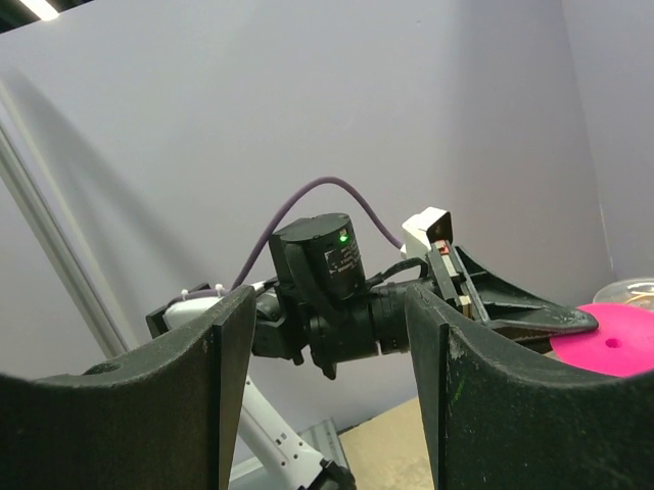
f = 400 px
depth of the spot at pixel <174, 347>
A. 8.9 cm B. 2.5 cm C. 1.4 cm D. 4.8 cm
A.
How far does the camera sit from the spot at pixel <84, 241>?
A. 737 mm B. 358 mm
A.
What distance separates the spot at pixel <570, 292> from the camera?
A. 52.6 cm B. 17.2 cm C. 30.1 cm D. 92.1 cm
D.
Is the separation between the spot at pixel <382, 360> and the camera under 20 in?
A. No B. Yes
A.
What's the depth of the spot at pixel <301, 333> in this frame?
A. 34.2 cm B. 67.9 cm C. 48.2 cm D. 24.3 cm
A.
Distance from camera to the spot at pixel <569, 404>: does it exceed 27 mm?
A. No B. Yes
B.
